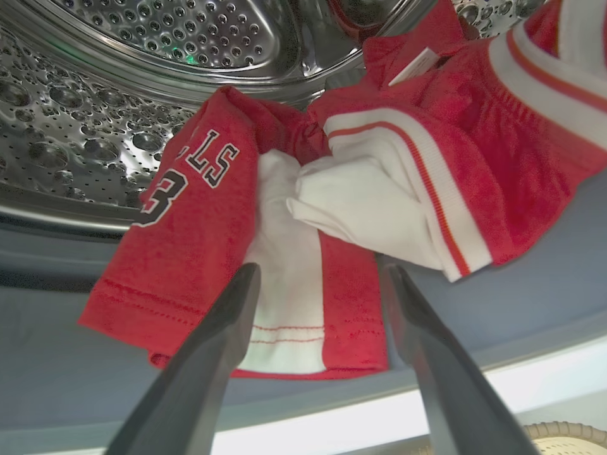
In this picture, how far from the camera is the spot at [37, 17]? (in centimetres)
That's 30.2 centimetres.
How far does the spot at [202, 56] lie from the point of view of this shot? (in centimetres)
Its depth is about 36.2 centimetres.
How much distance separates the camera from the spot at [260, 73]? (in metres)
I'd estimate 0.377 metres.
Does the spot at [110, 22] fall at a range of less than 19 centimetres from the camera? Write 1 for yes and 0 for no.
0
